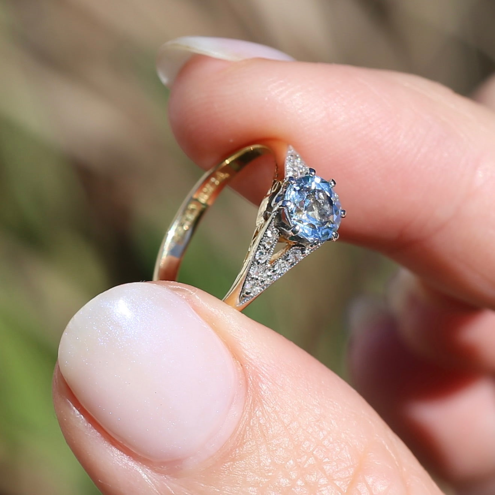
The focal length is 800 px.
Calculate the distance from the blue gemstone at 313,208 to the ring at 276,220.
approx. 0.3 cm
